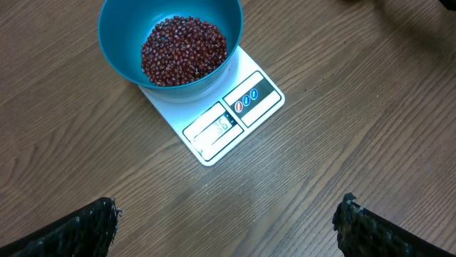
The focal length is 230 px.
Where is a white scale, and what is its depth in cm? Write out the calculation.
Pixel: (212, 117)
Endpoints: (173, 128), (254, 61)
Size in pixels = sqrt((254 - 173)**2 + (128 - 61)**2) = 105 px
Actual size ~ 15.2 cm
Distance from the camera = focal length * actual size / size in pixels = 230 * 15.2 / 105 = 33.3 cm
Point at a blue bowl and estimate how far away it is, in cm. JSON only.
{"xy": [130, 17], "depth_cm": 30.6}
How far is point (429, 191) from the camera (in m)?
0.318
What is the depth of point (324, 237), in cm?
30.7
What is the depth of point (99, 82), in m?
0.363
